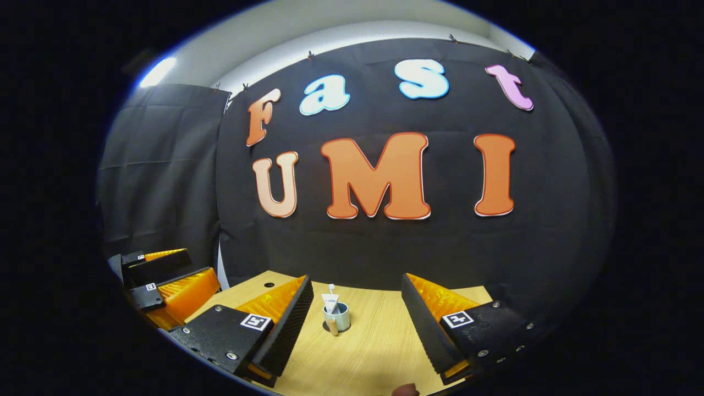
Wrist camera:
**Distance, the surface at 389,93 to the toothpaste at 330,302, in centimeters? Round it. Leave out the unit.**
72

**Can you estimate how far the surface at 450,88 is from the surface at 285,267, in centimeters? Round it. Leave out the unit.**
104

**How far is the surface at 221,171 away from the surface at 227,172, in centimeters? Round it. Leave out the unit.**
7

